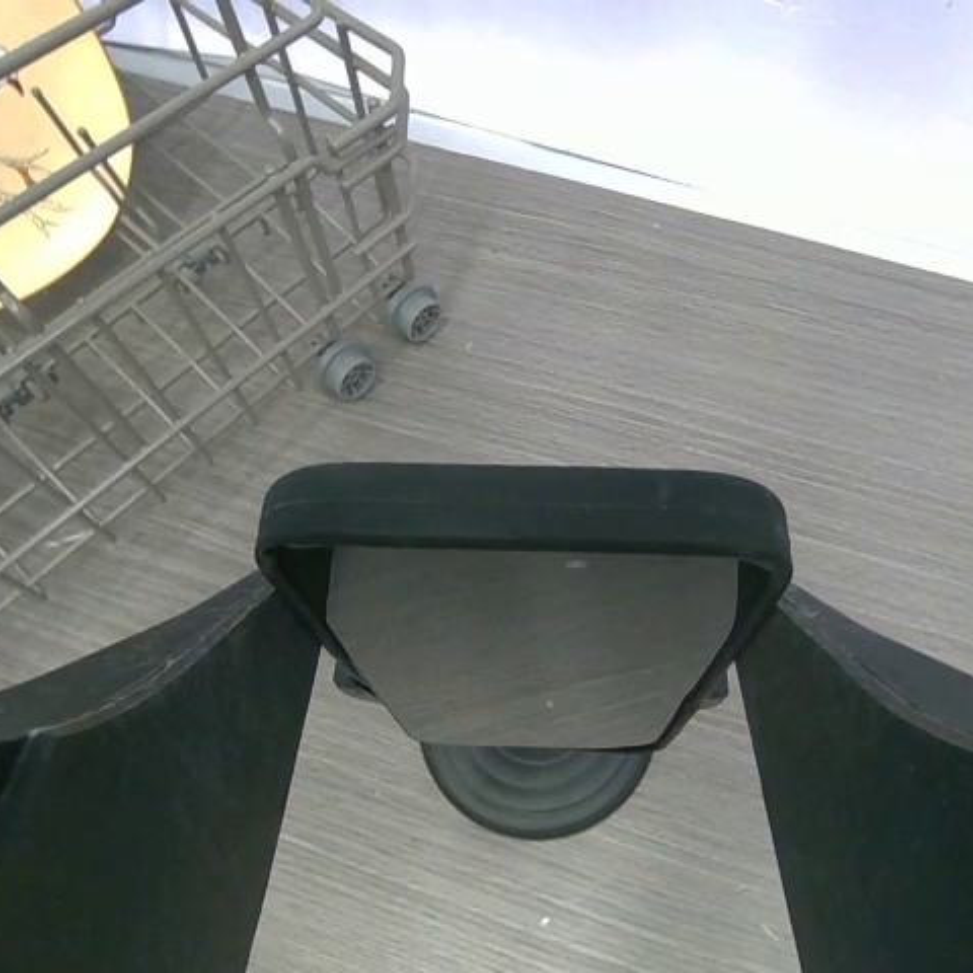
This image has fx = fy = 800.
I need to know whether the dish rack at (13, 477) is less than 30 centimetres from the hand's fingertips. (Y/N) N
